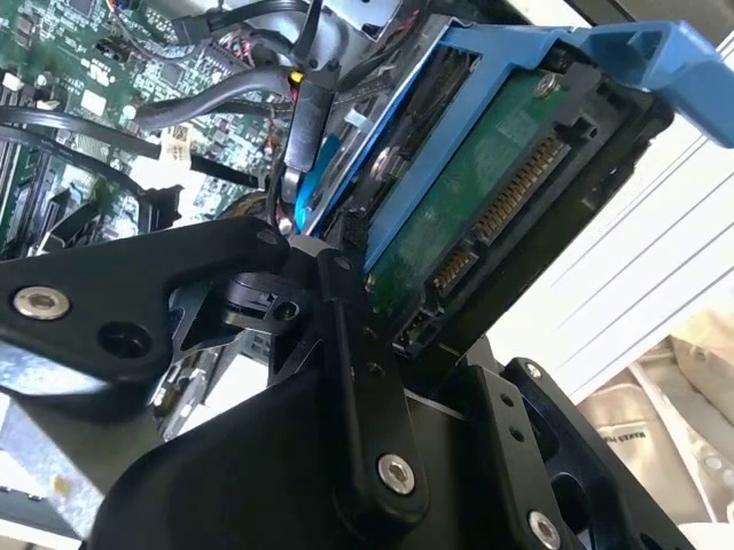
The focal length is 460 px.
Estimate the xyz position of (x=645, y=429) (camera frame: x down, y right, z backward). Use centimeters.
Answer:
(19.6, 35.2, -56.6)

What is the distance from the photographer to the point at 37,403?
6.1cm

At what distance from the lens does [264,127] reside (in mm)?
304

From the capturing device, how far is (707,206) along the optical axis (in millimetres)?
358

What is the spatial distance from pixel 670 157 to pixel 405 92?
27.3 cm

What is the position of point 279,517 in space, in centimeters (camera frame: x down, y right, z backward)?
(3.1, -1.1, -5.8)

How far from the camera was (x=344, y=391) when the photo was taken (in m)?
0.07

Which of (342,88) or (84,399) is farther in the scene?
(342,88)

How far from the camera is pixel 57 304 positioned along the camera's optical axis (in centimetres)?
6.4

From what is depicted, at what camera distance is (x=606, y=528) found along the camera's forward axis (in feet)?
0.27

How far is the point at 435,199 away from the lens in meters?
0.12

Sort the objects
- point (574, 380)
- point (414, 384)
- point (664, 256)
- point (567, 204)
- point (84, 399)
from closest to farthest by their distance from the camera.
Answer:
point (84, 399), point (567, 204), point (414, 384), point (664, 256), point (574, 380)

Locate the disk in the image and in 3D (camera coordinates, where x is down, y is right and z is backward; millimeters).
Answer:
[482,195], at (-17, 26, -100)

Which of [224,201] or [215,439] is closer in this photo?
[215,439]

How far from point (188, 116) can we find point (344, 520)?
0.367 feet

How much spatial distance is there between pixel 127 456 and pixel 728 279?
487 millimetres

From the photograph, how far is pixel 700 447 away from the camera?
1.765 ft

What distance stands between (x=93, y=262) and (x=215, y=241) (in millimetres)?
25
